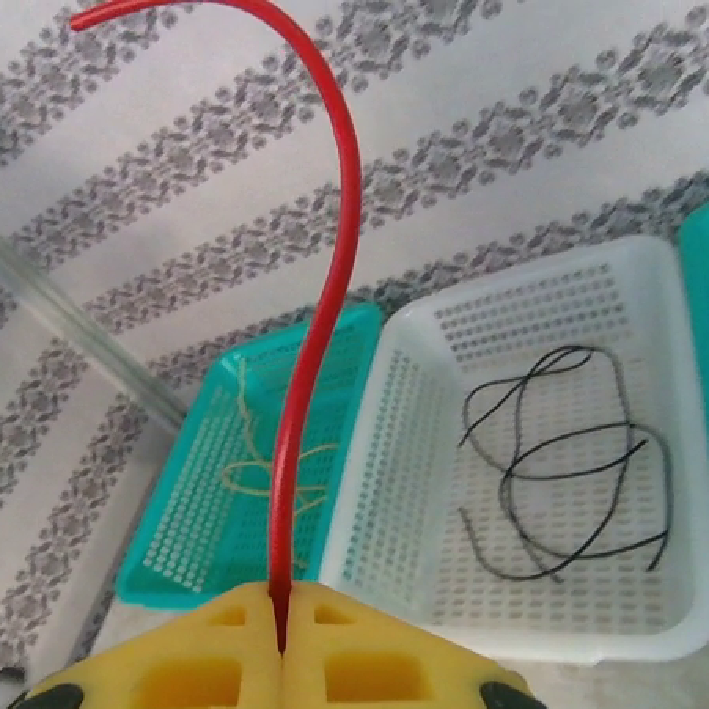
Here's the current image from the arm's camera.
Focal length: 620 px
- the white basket at (400, 554) depth (inches): 21
- breadth of the white basket at (400, 554) (inches): 10
